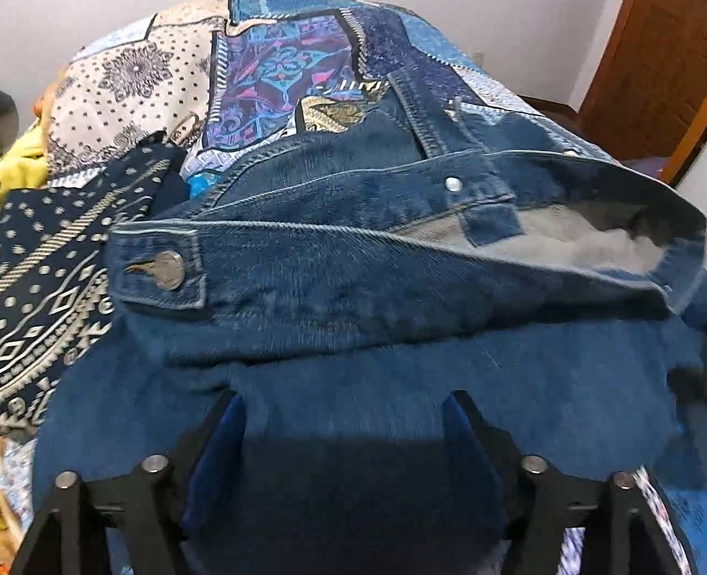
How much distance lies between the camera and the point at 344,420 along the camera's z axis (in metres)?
0.126

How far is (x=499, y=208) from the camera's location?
189mm

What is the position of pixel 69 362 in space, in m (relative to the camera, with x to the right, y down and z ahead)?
(-0.181, 0.044, 0.152)

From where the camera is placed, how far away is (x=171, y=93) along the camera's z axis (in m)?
0.327

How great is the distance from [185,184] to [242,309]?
0.577ft

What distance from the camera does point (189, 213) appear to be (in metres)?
0.189

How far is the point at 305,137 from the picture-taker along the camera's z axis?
0.202 meters

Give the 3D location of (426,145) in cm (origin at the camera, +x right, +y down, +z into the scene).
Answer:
(4.7, -9.3, 20.2)

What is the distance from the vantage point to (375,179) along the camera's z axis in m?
0.178

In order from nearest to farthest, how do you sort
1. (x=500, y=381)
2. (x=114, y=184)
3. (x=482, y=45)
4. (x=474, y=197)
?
(x=500, y=381), (x=474, y=197), (x=114, y=184), (x=482, y=45)

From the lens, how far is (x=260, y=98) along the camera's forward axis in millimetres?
320

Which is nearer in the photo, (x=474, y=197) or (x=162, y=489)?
(x=162, y=489)

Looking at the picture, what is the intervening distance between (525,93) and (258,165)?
2.071 m

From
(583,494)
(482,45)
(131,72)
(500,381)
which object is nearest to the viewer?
(583,494)

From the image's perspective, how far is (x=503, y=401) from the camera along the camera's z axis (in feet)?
0.429

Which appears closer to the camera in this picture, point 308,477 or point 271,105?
point 308,477

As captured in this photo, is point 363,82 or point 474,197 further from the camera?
point 363,82

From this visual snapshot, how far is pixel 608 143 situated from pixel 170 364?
227.4 centimetres

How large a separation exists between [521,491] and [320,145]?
20.3cm

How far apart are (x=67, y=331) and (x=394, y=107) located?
270 mm

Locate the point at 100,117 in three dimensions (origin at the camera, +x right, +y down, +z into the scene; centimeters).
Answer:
(-30.0, -21.3, 27.9)

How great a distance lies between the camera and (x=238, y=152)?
0.287 meters

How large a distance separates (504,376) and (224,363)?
12.9cm
